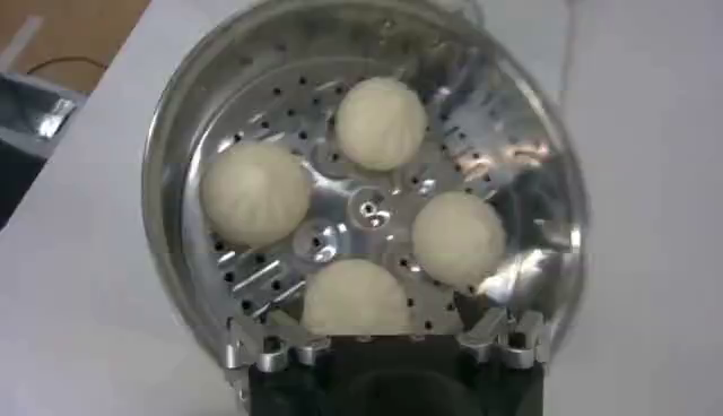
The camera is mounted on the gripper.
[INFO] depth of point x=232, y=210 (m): 0.239
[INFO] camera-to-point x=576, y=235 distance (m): 0.258
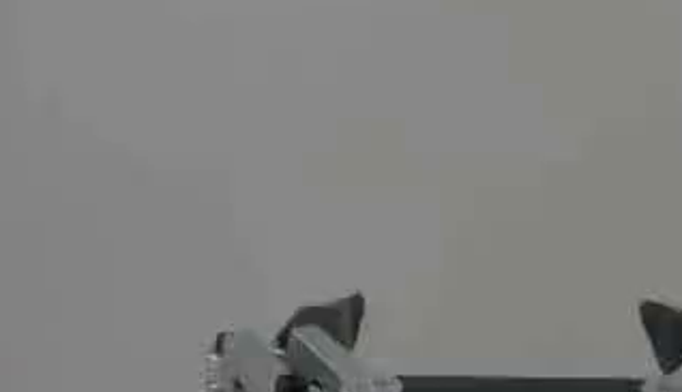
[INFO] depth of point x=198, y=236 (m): 0.580
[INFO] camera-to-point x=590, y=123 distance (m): 0.506
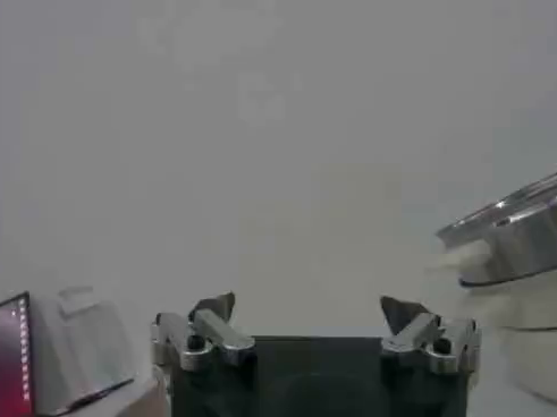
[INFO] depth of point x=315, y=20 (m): 0.717
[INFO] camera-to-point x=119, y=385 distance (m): 0.603
